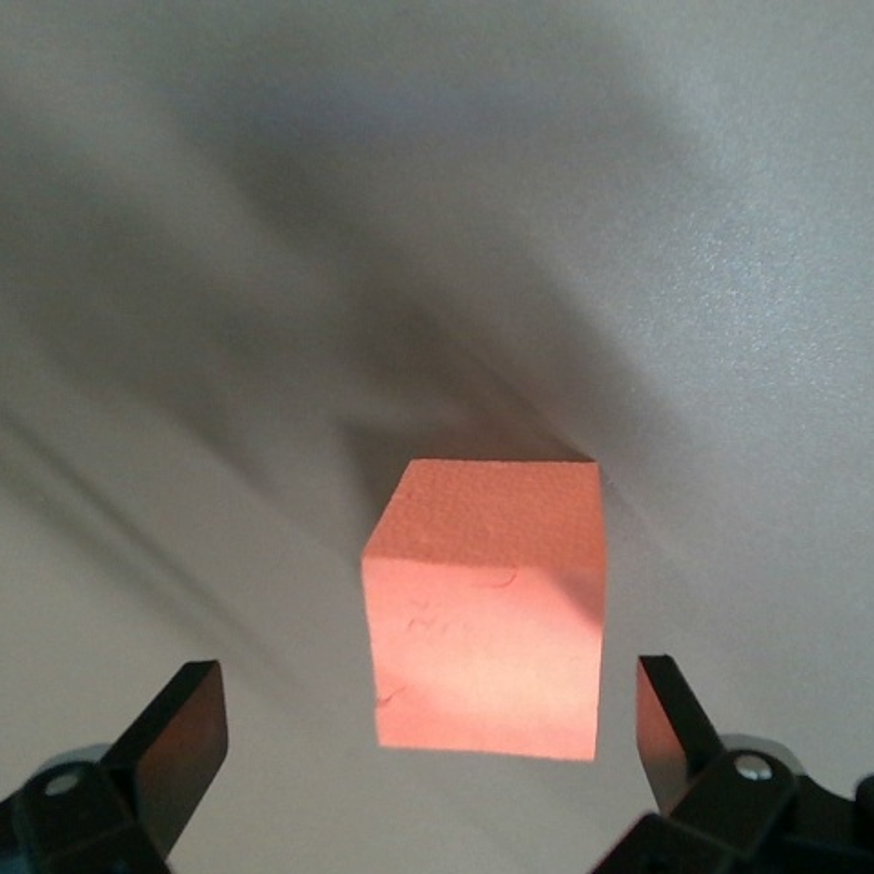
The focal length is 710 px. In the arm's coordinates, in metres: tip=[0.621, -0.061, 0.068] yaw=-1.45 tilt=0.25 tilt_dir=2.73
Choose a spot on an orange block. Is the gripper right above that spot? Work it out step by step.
Orange block: at (485, 550)
Going straight down, the gripper lands at: (445, 652)
Gap right in the picture ≈ 0.009 m
Gap up in the picture ≈ 0.026 m
Picture right, in the arm's axes = (cos(yaw), sin(yaw)) = (cos(-1.45), sin(-1.45)) = (0.121, -0.993)
Picture up, in the arm's axes = (-sin(yaw), cos(yaw)) = (0.993, 0.121)
Move = gap right × picture right + gap up × picture up = 0.009 × (0.121, -0.993) + 0.026 × (0.993, 0.121) = (0.027, -0.006) m
New position = tip + move = (0.621, -0.061) + (0.027, -0.006) = (0.648, -0.067) m
Length of the move = √(0.027² + (-0.006)²) = 0.028 m
Lined up (within 0.02 m)? 0.028 ≥ 0.02, so no
